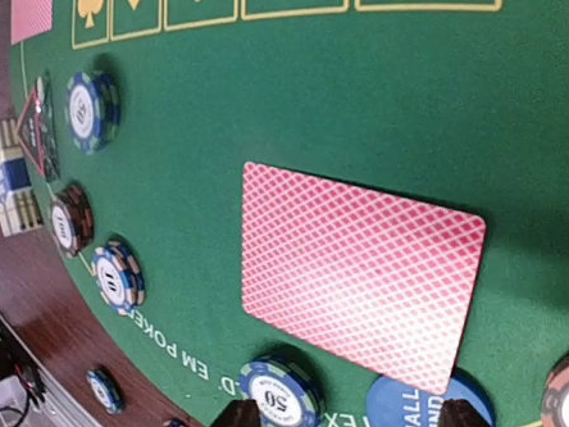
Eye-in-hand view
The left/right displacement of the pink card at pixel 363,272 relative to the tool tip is 0.2 inches to the right.
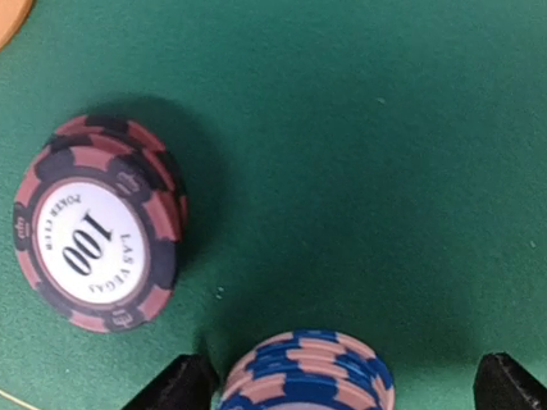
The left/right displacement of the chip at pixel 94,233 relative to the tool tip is 1.9 inches to the left.
